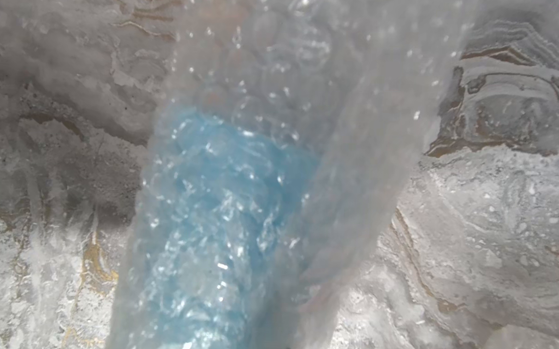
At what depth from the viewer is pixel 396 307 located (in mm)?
170

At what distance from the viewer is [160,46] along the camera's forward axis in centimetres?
16.9

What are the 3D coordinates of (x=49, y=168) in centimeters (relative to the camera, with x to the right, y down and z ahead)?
(-13.2, -0.3, 17.5)

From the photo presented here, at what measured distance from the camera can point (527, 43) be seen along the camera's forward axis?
0.533ft

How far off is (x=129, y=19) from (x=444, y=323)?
231 mm

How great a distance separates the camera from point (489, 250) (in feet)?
0.55

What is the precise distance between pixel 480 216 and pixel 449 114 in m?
0.05

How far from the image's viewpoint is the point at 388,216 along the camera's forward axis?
0.17 meters

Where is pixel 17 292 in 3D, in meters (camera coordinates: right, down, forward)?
(-0.160, 0.068, 0.179)

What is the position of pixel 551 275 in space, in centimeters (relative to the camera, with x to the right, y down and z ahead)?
(14.6, 5.1, 16.6)

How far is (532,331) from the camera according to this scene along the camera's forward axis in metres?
0.17

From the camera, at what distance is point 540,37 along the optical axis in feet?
0.53

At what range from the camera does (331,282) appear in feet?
0.54

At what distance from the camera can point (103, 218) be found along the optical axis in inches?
6.87

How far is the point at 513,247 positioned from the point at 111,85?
0.760ft

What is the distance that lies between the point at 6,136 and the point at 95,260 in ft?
0.27

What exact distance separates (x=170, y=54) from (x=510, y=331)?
23.2 cm

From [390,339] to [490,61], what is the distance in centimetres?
14.6
